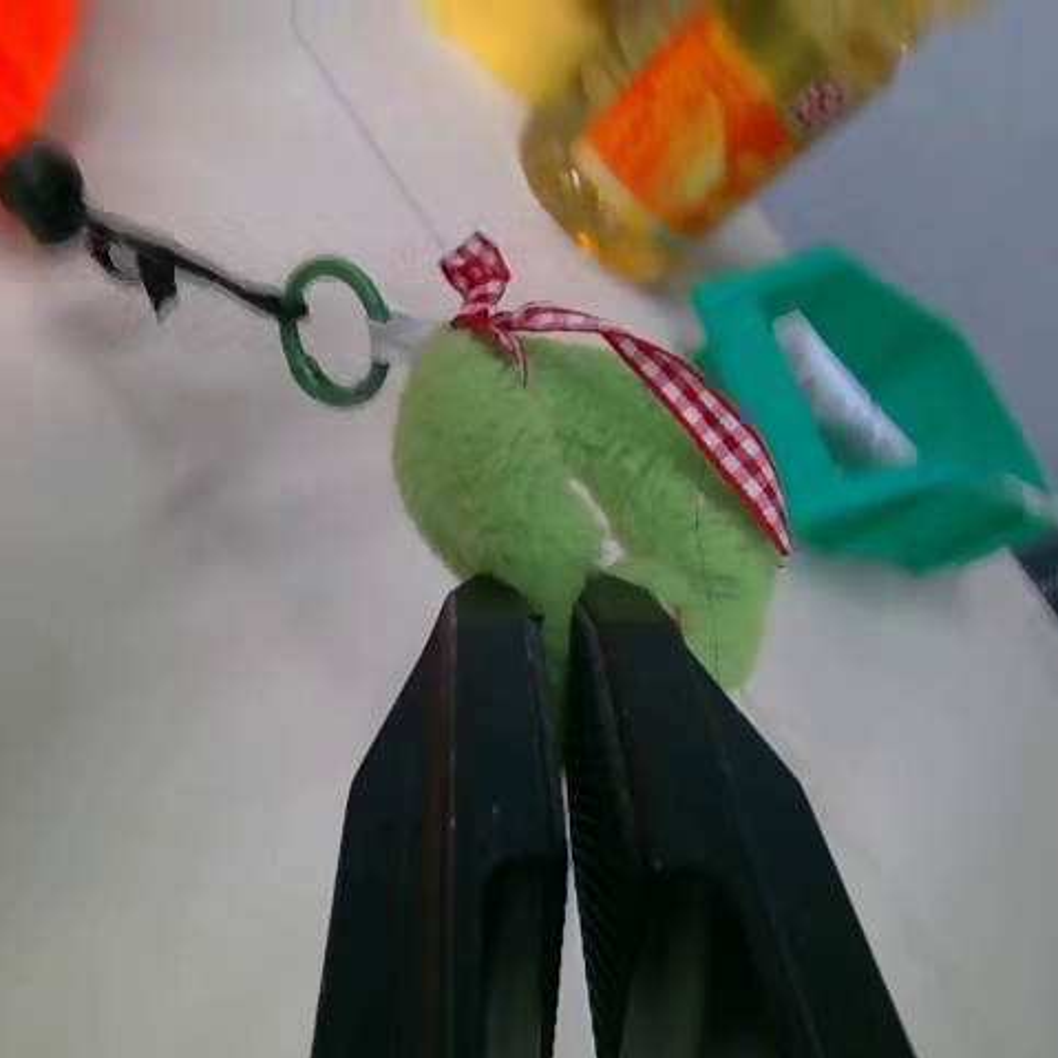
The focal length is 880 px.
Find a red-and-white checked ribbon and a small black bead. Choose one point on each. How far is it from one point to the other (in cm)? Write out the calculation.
Red-and-white checked ribbon: pixel (745, 464), depth ~ 11.5 cm
Small black bead: pixel (38, 182), depth ~ 16.4 cm
Difference in the image plane ~ 13.0 cm
Depth difference = 16.4 - 11.5 = 4.9 cm
Straight-line distance = sqrt(difference in the image plane**2 + depth difference**2) = sqrt(13.0**2 + 4.9**2) = 13.9 cm
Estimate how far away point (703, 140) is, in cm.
36.1
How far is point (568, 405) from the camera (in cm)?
11.6
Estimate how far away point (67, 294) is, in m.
0.198
